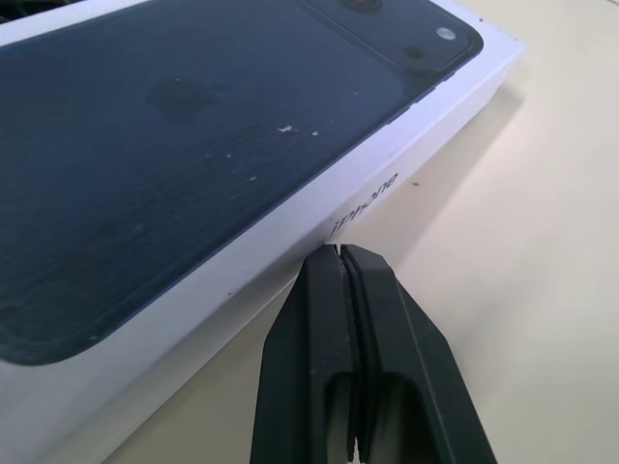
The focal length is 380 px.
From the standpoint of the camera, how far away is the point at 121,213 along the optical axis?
75mm

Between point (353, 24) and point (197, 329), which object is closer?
point (197, 329)

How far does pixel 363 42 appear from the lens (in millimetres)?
111

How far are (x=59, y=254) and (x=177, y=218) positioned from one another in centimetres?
2.2

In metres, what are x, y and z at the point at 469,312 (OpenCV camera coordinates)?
(0.047, 0.023, 0.109)

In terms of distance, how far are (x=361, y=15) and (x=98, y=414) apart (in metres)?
0.121

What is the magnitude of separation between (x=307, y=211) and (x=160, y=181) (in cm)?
3.1

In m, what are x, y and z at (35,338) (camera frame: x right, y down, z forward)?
(-0.044, 0.018, 0.062)

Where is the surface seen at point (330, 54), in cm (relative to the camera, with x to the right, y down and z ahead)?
(0.7, -4.9, 10.6)

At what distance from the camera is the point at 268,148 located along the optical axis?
8.7 centimetres

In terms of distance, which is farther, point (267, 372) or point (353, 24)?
point (353, 24)

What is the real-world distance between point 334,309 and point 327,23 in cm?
8.7

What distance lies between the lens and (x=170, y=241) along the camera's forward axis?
0.074 meters

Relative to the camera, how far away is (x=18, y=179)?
0.073 meters

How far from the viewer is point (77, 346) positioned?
0.206 feet

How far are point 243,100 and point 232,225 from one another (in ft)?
0.113

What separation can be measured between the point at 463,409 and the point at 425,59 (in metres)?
0.097

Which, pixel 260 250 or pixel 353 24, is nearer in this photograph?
pixel 260 250

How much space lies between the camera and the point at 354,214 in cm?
10.0

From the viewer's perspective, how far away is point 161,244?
0.073 metres

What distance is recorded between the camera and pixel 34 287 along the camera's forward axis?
0.217ft
